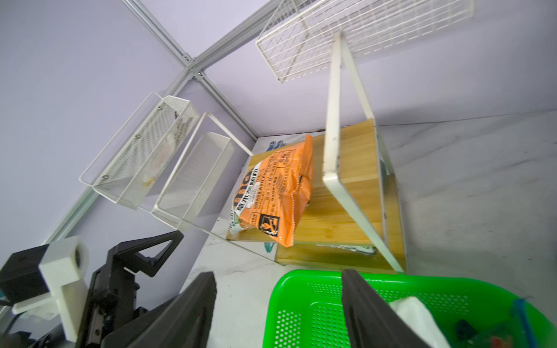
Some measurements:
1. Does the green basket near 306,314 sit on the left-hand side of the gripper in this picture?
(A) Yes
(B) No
(B) No
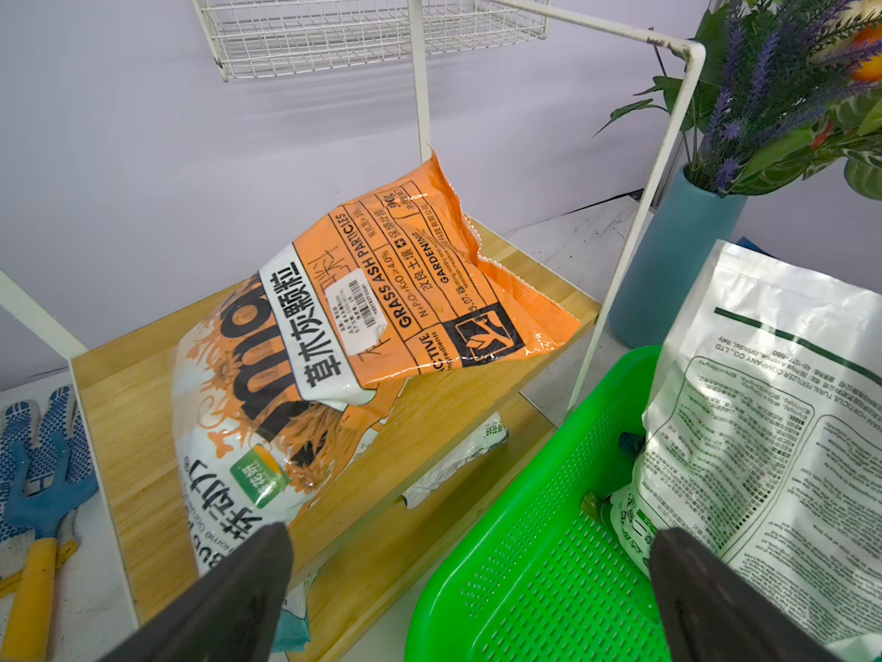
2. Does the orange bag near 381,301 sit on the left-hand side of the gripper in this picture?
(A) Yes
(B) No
(A) Yes
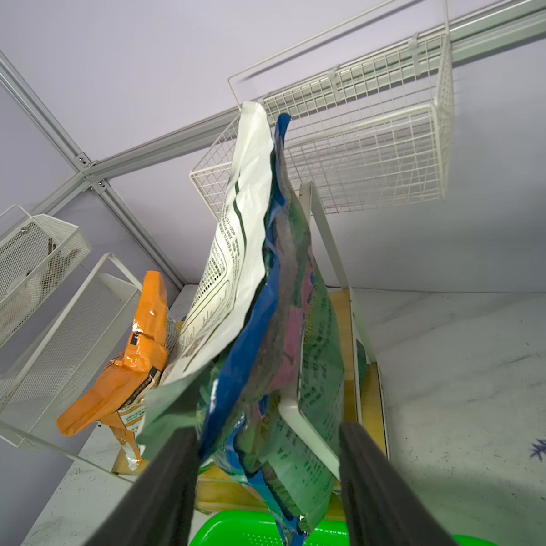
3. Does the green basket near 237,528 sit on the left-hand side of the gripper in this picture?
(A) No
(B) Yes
(B) Yes
